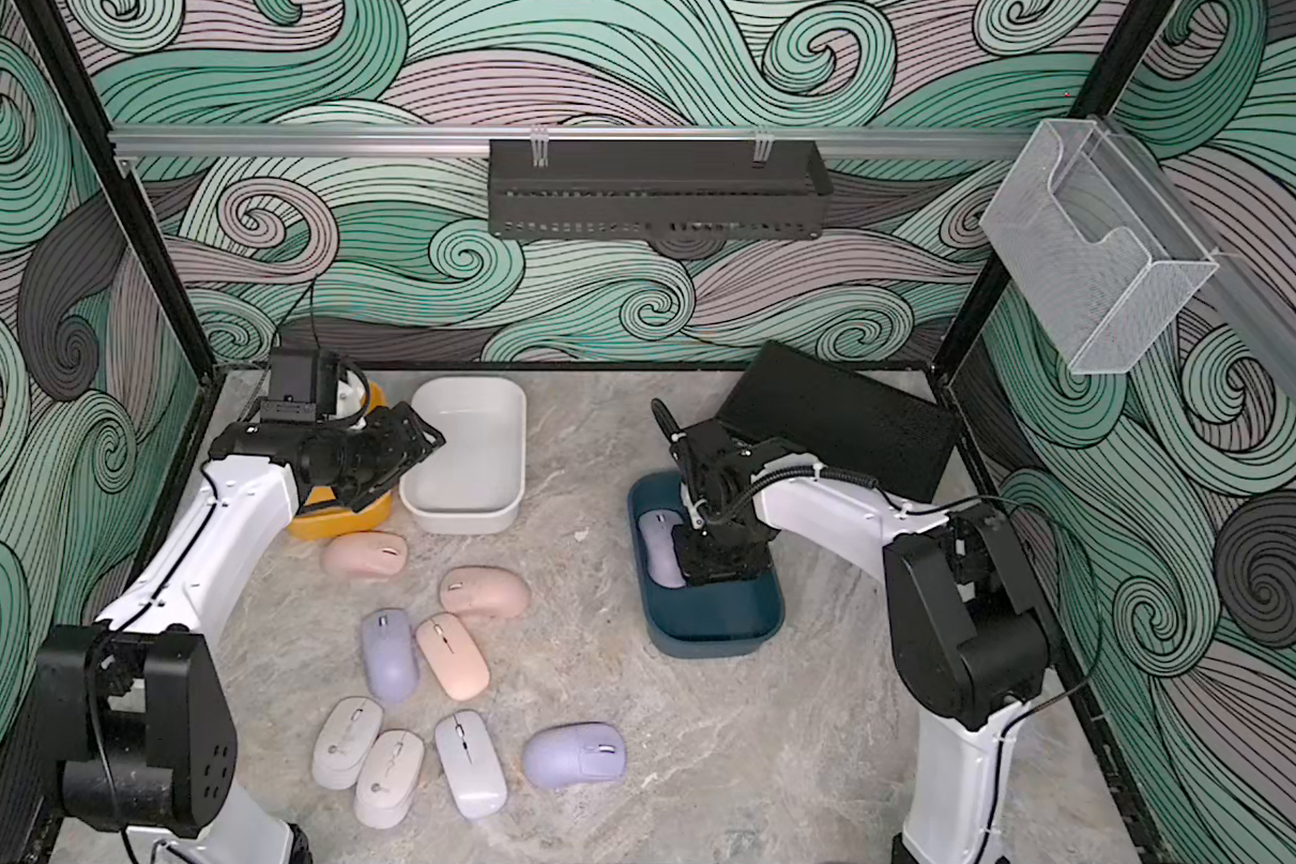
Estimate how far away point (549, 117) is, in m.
0.976
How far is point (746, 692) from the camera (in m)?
0.903
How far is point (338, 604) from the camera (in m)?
0.978
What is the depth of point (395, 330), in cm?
125.3
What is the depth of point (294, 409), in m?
0.683
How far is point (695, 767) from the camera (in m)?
0.848
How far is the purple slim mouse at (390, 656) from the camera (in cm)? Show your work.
Opposite edges: (390, 609), (390, 702)
Physical span ≈ 10.6 cm
Span in pixels = 702 - 609 = 93 px
Focal length ≈ 780 px
Distance = focal length · physical span / span in pixels = 780 · 10.6 / 93 = 88.9 cm
